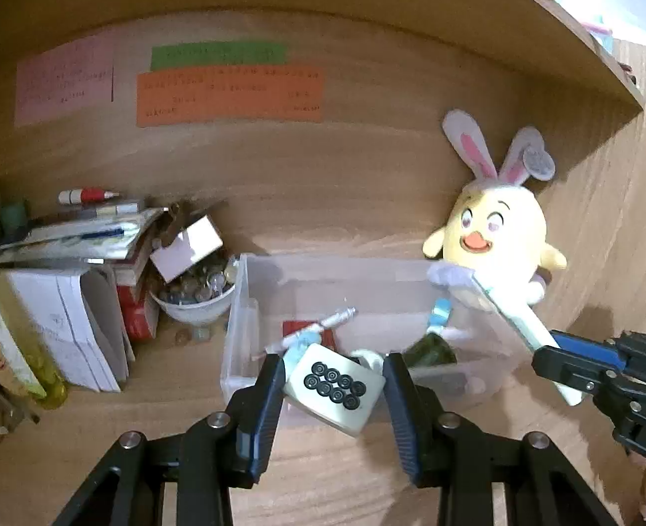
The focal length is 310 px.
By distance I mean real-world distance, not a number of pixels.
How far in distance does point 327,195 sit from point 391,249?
13.8 cm

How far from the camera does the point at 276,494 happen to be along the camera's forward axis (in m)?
0.178

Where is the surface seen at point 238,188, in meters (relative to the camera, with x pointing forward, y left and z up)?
(0.344, 0.099, 0.088)

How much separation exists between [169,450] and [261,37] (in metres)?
0.352

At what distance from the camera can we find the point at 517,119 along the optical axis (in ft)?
1.249

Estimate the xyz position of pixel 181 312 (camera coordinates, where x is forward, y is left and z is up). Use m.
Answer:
(0.281, 0.142, -0.047)

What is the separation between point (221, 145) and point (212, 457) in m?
0.320

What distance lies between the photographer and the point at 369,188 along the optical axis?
1.291ft

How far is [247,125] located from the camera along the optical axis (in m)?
0.309

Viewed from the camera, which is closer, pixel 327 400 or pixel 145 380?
pixel 327 400

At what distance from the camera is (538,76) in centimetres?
30.5

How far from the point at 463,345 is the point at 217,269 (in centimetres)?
28.2

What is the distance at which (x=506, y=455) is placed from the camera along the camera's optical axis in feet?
0.198

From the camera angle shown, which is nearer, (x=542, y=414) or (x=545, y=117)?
(x=542, y=414)

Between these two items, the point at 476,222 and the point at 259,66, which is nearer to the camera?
the point at 259,66

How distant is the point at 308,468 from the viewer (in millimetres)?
200

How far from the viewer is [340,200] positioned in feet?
1.285
